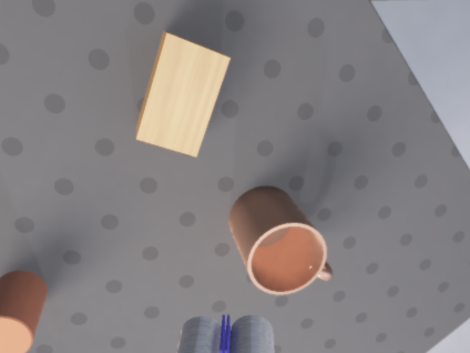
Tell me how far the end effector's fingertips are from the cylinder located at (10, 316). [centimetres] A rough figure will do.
29 centimetres
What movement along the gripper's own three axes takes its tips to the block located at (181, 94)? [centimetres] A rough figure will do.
Left by 5 centimetres, up by 4 centimetres and forward by 24 centimetres
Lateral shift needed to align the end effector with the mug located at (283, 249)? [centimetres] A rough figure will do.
Right by 4 centimetres
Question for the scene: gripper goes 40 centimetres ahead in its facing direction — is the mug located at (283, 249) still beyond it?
No
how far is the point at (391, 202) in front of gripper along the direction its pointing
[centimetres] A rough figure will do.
33 centimetres
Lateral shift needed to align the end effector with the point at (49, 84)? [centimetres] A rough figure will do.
Left by 16 centimetres
